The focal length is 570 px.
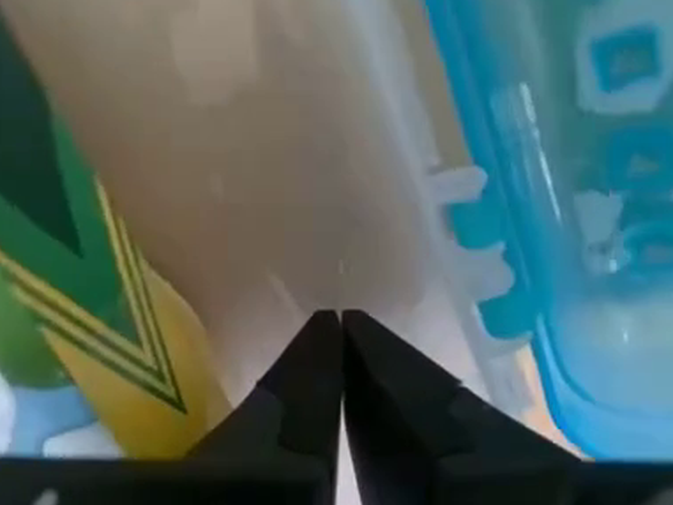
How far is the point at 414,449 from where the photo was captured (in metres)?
0.062

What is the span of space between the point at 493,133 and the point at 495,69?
10mm

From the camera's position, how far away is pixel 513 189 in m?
0.098

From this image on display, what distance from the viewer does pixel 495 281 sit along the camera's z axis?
106 millimetres

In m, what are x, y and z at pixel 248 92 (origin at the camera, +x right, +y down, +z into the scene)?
(-0.014, -0.026, 0.090)

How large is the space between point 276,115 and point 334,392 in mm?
46

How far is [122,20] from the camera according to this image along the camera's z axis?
0.085 meters

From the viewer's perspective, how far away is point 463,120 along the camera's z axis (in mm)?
93

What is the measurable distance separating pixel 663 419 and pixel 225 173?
3.89 inches

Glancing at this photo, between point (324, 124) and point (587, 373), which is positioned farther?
point (587, 373)

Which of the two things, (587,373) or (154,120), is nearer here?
(154,120)

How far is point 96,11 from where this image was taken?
0.084 meters

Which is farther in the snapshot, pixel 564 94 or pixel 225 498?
pixel 564 94

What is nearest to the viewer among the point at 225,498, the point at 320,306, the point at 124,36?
the point at 225,498

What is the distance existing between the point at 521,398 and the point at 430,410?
0.191ft

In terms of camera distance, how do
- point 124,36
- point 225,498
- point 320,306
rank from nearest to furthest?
point 225,498 < point 124,36 < point 320,306

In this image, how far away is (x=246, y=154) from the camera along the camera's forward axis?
0.094 meters

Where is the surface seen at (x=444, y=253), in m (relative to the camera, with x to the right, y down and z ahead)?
(0.019, 0.000, 0.103)

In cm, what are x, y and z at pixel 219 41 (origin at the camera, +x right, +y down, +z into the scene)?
(-1.8, -3.3, 8.7)

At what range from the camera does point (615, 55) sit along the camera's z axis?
8.9cm

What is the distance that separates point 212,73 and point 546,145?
0.055 metres

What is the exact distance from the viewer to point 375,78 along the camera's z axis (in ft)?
0.296

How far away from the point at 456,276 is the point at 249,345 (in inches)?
1.63
